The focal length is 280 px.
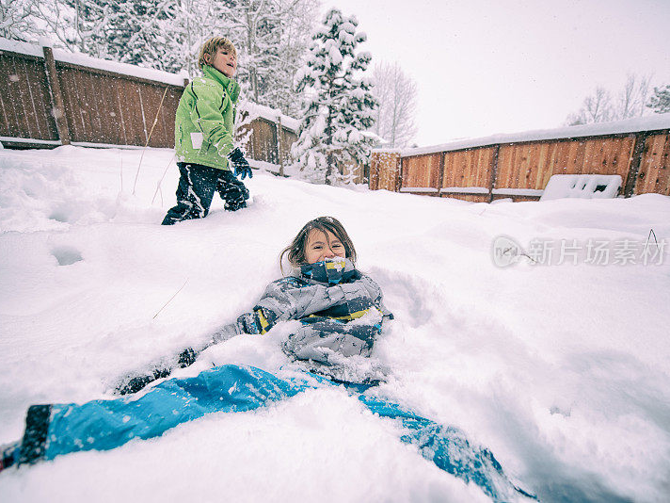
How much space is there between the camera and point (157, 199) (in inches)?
117

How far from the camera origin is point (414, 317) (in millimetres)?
1699

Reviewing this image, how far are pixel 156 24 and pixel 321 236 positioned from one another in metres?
16.1

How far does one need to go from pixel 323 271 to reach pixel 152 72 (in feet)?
25.9

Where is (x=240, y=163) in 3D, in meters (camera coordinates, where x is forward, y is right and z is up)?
(2.45, -0.84, 0.78)

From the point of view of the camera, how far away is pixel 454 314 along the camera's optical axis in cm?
156

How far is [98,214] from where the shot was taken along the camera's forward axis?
2396 mm

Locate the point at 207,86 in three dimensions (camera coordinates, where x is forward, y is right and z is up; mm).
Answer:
(2292, -1064, 1367)

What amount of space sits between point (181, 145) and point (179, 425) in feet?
7.66

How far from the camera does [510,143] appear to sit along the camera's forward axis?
22.7ft

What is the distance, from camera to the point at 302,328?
1.43m

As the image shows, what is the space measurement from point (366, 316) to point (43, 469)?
126 centimetres

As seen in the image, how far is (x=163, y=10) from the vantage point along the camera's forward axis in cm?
1187

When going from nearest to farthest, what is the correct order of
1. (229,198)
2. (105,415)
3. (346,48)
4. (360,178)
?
(105,415), (229,198), (346,48), (360,178)

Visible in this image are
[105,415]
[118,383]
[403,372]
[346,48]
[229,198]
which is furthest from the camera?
[346,48]

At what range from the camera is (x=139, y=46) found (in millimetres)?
12431

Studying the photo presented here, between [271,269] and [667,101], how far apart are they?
2809 centimetres

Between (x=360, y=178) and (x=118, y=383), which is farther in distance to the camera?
(x=360, y=178)

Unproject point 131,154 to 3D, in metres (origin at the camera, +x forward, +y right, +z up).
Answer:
(5.21, -3.89, 1.83)

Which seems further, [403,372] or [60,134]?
[60,134]

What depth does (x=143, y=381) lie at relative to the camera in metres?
1.08

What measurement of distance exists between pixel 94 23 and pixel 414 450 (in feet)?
62.3

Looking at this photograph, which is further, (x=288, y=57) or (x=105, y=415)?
(x=288, y=57)
